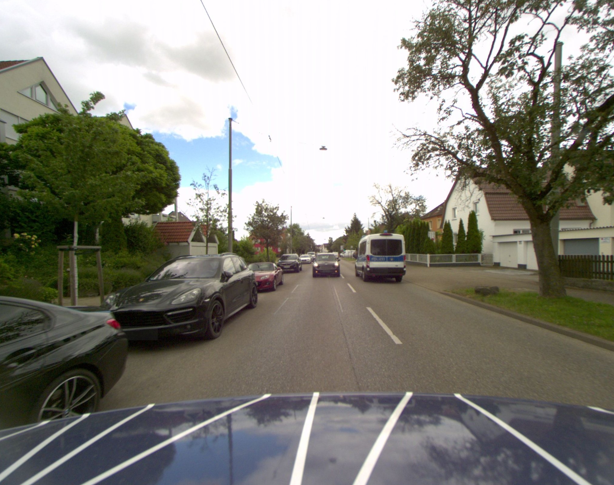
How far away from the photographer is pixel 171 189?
15.5 metres

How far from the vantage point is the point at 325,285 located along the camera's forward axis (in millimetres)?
13430

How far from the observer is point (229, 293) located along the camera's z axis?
616 cm

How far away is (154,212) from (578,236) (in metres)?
25.1

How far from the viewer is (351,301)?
913cm

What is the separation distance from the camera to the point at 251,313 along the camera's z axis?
7916 millimetres

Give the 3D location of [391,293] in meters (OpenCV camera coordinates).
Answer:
(3.42, 2.07, 10.93)

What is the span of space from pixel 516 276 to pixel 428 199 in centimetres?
941

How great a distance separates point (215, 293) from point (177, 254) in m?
13.9

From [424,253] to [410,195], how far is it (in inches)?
221

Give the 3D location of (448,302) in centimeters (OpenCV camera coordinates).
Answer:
(473, 202, 891)

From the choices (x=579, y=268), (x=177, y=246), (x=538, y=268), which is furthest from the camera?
(x=177, y=246)

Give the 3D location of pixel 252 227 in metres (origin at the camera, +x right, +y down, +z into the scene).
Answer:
(-5.11, -1.40, 26.47)

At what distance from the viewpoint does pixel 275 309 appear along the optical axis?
8.33m

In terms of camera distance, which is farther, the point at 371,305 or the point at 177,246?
the point at 177,246

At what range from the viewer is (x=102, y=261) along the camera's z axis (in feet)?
39.9

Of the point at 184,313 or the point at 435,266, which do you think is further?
the point at 435,266

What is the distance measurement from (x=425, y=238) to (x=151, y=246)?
71.3ft

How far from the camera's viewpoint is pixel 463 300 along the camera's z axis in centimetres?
882

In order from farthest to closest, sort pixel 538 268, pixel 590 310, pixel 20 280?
pixel 20 280, pixel 538 268, pixel 590 310

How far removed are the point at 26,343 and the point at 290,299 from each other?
26.1 feet

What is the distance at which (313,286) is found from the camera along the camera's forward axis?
1361 centimetres
